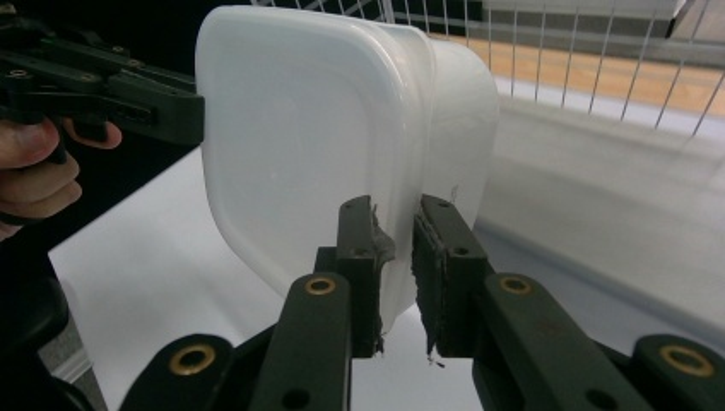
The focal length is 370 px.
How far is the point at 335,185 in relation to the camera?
0.142 m

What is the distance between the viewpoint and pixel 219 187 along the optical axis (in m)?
0.200

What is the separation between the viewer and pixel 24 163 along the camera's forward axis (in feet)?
0.575

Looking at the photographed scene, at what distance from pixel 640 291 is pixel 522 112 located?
198 millimetres

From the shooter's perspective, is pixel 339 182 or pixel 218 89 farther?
pixel 218 89

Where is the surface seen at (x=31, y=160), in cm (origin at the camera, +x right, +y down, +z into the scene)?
(-15.7, -2.1, 17.6)

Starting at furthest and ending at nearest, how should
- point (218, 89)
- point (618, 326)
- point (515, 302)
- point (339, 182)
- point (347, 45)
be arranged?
1. point (618, 326)
2. point (218, 89)
3. point (339, 182)
4. point (347, 45)
5. point (515, 302)

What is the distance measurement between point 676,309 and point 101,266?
0.498m

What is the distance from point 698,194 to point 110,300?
503 mm

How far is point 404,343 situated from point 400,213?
0.597ft

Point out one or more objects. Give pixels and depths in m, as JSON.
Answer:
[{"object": "container", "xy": [325, 146], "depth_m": 0.138}]

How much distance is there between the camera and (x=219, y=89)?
6.73 inches

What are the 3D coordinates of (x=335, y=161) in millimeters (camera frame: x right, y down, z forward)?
(-9, -16, 135)

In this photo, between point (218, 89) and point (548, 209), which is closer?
point (218, 89)

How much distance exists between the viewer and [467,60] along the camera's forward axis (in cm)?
14.5

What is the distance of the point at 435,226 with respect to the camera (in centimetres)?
8.9

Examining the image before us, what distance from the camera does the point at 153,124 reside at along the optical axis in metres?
0.169

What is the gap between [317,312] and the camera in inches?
2.39
